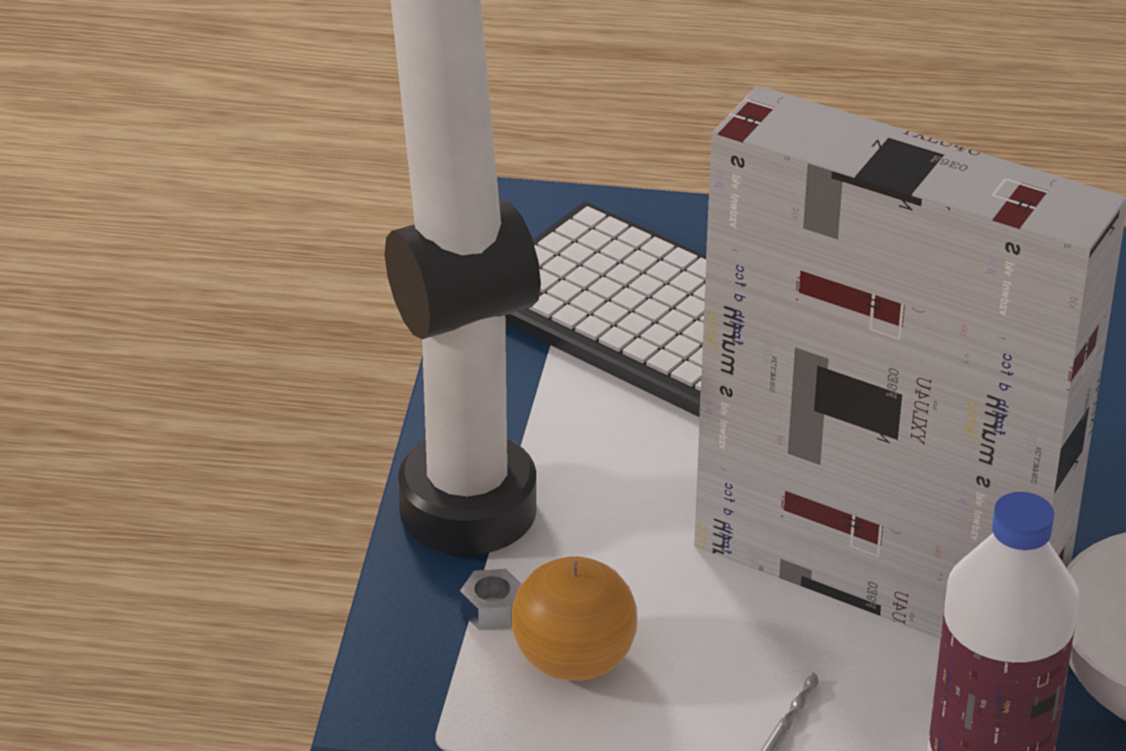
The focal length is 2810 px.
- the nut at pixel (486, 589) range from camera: 1.6 m
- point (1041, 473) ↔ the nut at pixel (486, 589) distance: 0.3 m
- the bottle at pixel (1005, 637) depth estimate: 1.4 m
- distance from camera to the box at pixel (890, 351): 1.5 m
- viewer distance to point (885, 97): 3.2 m
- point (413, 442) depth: 1.7 m
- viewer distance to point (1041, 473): 1.5 m
